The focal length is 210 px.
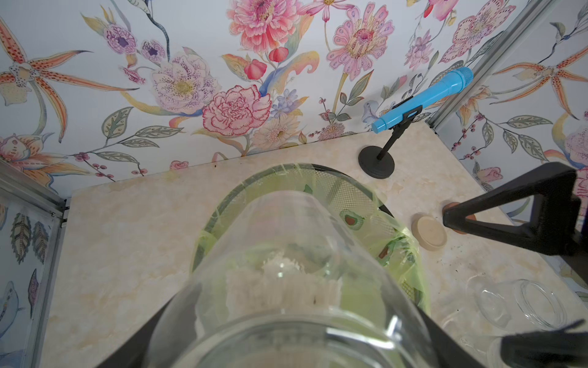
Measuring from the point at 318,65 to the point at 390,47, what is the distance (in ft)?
0.604

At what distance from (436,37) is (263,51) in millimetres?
437

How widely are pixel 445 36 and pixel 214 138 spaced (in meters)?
0.621

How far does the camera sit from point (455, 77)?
1.467 feet

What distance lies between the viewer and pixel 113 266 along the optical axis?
0.416 meters

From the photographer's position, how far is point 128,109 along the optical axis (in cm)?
37.9

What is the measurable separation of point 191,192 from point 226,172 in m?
0.097

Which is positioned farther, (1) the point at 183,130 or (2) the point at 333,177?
(1) the point at 183,130

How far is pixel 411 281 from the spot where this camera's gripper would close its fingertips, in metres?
0.179

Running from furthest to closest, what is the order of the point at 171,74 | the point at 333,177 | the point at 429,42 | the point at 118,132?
the point at 429,42
the point at 118,132
the point at 171,74
the point at 333,177

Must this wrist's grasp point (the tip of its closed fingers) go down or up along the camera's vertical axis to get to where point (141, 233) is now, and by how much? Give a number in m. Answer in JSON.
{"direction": "down", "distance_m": 0.062}

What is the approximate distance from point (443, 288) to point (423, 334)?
0.551 metres

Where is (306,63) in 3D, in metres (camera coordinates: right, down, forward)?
(0.031, -0.230, 0.435)

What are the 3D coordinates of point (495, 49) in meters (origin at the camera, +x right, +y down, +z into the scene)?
(0.601, -0.357, 0.603)

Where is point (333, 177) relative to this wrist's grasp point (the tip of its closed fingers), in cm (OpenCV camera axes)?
(5.5, -5.3, 17.3)

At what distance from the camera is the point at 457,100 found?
733 mm

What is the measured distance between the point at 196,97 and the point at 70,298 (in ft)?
1.385

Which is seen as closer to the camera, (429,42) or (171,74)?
(171,74)

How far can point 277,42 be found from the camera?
381 mm

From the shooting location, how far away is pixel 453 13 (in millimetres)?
469

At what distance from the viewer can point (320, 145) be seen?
65.3 centimetres

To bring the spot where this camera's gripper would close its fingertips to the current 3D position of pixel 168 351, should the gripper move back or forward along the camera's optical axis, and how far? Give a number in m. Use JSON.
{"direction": "back", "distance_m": 0.026}

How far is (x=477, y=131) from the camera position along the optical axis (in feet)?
2.309

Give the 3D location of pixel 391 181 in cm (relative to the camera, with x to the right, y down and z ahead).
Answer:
(30.1, 0.6, 61.9)

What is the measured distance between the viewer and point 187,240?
0.460m

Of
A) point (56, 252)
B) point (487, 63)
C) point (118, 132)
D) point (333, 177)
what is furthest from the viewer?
point (487, 63)
